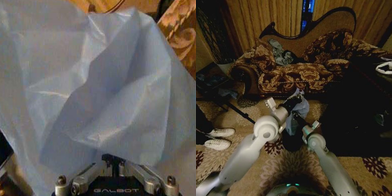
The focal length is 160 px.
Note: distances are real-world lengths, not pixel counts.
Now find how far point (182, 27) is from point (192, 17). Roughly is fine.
roughly 38 millimetres

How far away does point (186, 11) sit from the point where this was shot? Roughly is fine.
roughly 561 millimetres

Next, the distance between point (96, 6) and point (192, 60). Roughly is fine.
roughly 1752 millimetres

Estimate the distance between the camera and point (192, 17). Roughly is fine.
roughly 546 millimetres

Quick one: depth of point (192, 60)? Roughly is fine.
roughly 568 millimetres

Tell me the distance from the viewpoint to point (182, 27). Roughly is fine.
roughly 565 millimetres

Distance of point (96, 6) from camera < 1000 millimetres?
nope

